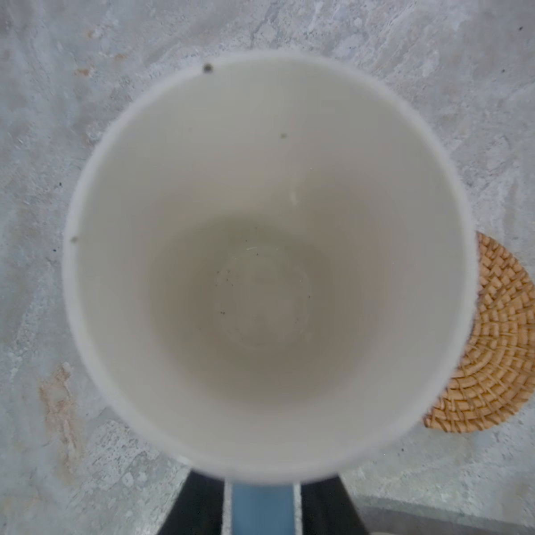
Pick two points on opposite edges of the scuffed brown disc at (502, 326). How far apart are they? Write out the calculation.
Physical size ~ 9.0 cm
Edge pixels: (473, 430), (521, 265)
Apparent size = sqrt((521 - 473)**2 + (430 - 265)**2) = 172 px
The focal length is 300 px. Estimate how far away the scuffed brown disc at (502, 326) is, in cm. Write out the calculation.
Depth = focal length * physical size / apparent size = 300 * 9.0 / 172 = 15.7 cm
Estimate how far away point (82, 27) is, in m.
0.208
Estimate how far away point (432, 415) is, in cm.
15.6
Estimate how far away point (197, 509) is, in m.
0.064
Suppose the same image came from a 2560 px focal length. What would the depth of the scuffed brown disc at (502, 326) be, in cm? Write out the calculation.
Depth = focal length * physical size / apparent size = 2560 * 9.0 / 172 = 134.0 cm
